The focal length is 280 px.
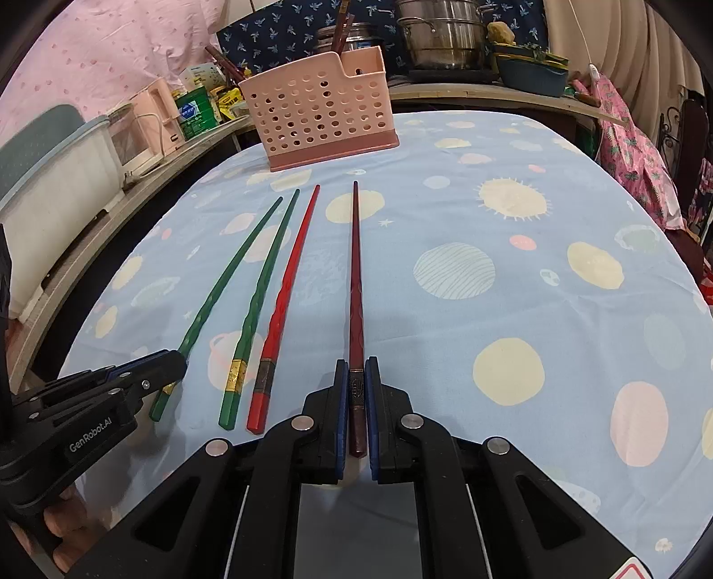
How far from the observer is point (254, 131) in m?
0.682

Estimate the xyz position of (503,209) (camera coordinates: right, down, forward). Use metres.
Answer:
(0.117, -0.065, 0.194)

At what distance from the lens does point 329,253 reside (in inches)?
7.83

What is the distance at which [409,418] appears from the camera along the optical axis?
0.074m

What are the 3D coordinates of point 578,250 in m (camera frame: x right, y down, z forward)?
(0.156, -0.029, 0.148)

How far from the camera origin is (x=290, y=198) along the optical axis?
281 millimetres

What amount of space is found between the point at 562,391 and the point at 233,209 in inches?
13.81

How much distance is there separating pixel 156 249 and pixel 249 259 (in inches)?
7.80

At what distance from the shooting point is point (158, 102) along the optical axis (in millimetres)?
505

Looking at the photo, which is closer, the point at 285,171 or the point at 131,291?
the point at 131,291

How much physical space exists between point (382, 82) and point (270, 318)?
307 millimetres

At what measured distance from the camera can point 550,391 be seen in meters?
0.098

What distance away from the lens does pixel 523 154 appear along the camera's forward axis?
26.0 centimetres

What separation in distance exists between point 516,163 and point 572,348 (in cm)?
22.7

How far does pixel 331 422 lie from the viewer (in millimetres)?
76

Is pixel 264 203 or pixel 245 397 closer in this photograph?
pixel 245 397

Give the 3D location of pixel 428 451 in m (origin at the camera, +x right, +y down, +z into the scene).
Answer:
(0.018, 0.041, 0.060)

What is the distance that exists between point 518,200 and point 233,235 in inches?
10.53

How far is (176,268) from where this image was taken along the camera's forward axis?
0.804ft

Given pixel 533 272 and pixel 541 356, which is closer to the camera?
pixel 541 356

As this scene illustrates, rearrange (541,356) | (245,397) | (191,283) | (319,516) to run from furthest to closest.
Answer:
(191,283) > (245,397) > (541,356) > (319,516)

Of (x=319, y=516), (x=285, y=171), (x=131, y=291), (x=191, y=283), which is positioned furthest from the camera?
(x=285, y=171)

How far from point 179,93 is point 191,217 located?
36.52 inches
